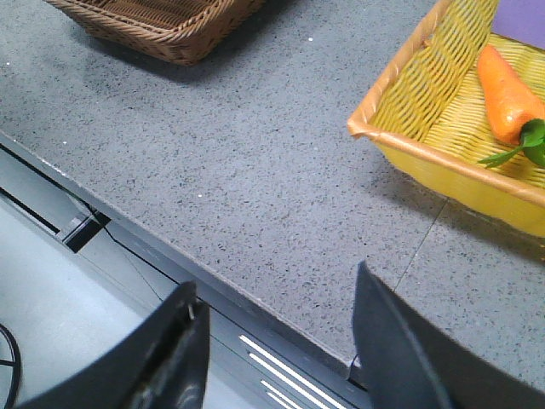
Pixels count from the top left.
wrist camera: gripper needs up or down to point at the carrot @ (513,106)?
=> up
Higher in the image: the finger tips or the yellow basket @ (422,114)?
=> the yellow basket @ (422,114)
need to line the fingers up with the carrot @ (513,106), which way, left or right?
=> right
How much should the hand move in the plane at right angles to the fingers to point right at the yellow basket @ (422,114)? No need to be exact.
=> right: 125 mm, up: 9 mm
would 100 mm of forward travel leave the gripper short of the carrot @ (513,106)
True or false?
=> true
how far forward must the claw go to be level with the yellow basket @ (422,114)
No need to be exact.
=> 263 mm
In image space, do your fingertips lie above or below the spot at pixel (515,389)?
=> above
